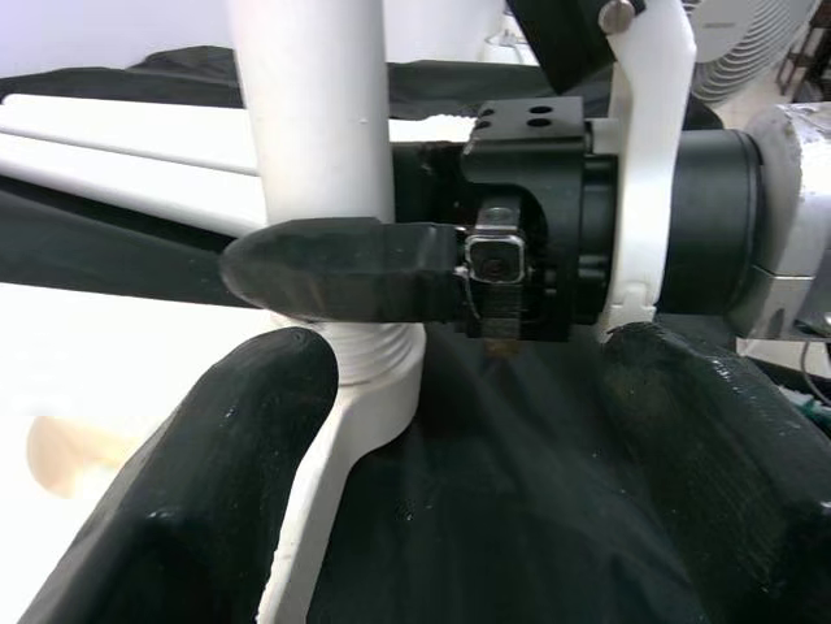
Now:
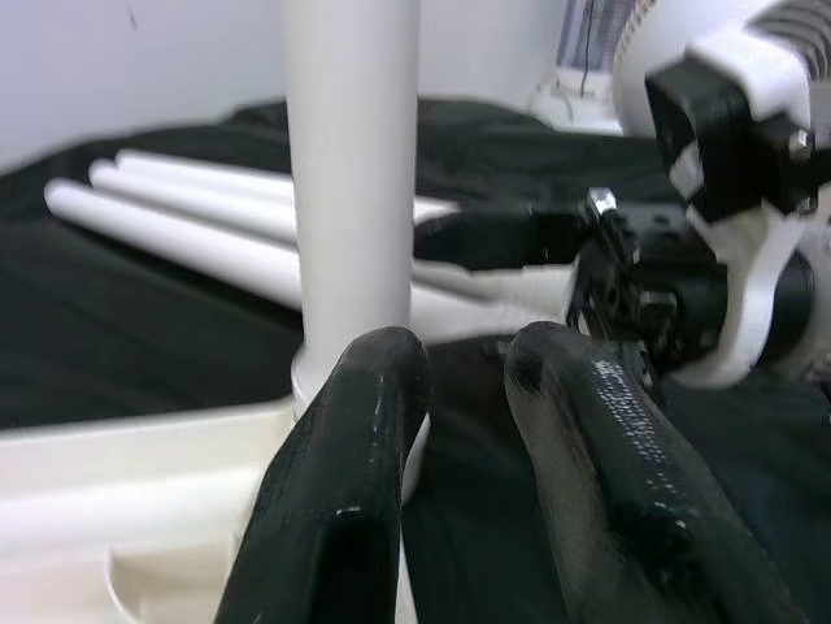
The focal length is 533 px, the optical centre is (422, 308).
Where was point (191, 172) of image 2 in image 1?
[78, 105]
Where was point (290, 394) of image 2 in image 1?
hidden
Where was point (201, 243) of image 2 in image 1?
[77, 169]
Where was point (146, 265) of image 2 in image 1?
[15, 197]
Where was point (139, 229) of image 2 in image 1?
[8, 160]
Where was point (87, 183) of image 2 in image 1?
out of view
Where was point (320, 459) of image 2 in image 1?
on the gripper
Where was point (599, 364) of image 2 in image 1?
on the gripper
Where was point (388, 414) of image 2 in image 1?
on the gripper
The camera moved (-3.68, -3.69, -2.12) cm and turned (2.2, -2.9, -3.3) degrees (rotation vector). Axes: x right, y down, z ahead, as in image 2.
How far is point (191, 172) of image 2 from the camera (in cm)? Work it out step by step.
Match in image 1: (78, 105)
Lens distortion: small
With the camera's turn undone = (78, 105) rotated by (-2.2, 2.9, 3.3) degrees = (130, 116)
Disparity in x = 130 − 191 = -61 px
Pixels from centre = 130 − 422 = -292 px
Depth = (focal length × move right − pixels from centre × move ahead) / disparity = (533 × (-3.68) − (-292) × (-2.12)) / (-61) = (-1961.44 − 619.04) / (-61) = -2580.48 / (-61) = 42.3 cm
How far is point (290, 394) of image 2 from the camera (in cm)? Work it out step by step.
Match in image 1: hidden, so can't triangulate
Depth by eye ≈ 23.8 cm
